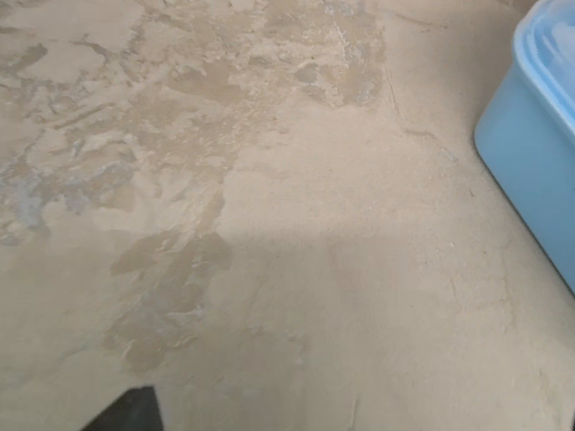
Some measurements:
| the surface at [259, 317] depth from viewpoint | 19.2 cm |
| camera depth of the surface at [17, 324] | 19.4 cm |
| lens-to-surface at [16, 260] distance | 20.3 cm |
| camera-to-surface at [123, 167] distance | 21.8 cm |
| estimated depth of the surface at [31, 62] | 24.0 cm |
